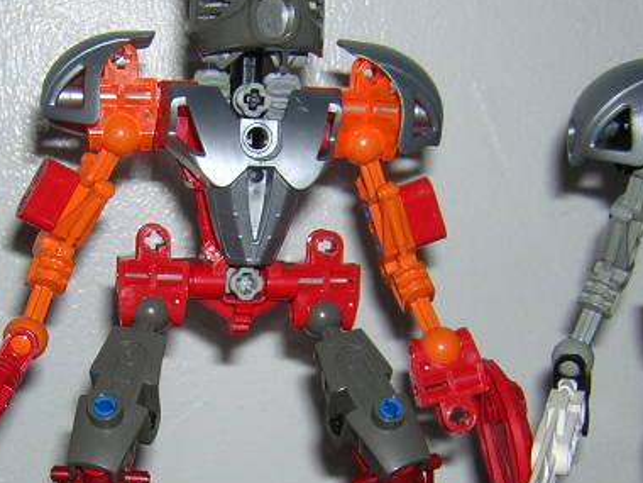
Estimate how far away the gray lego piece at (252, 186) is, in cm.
33.8
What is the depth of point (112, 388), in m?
0.335
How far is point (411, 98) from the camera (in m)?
0.331
